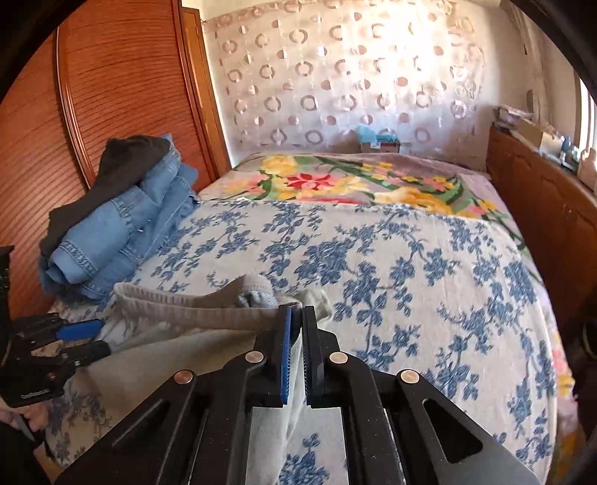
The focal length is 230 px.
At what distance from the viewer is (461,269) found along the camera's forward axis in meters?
0.19

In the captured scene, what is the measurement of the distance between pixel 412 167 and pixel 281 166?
2.230 feet

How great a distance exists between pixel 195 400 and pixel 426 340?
16.3 cm

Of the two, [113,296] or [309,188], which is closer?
[113,296]

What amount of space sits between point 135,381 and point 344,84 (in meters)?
2.01

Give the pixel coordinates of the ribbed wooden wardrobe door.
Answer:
[112, 93]

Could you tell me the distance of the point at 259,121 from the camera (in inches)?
72.08

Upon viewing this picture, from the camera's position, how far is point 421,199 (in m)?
0.79

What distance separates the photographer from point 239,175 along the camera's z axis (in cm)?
111.3

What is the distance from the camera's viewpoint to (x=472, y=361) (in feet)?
0.41

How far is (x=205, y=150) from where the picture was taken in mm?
1145

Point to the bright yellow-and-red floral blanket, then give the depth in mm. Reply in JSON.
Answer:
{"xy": [336, 183], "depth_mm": 963}

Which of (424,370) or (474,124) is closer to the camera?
(424,370)

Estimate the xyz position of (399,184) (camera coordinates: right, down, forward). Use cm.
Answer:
(44.3, -30.5, 90.1)

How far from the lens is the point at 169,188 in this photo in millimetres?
284

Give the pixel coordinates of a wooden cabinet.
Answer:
(552, 209)

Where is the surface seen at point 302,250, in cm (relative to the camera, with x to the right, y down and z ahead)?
(0.6, -0.5, 24.7)

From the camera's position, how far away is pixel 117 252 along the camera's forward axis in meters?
0.23

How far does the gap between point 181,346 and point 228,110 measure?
89.36 inches

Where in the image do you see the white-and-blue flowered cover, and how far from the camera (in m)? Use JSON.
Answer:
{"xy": [429, 269], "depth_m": 0.201}

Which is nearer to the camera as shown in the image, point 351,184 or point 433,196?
point 433,196
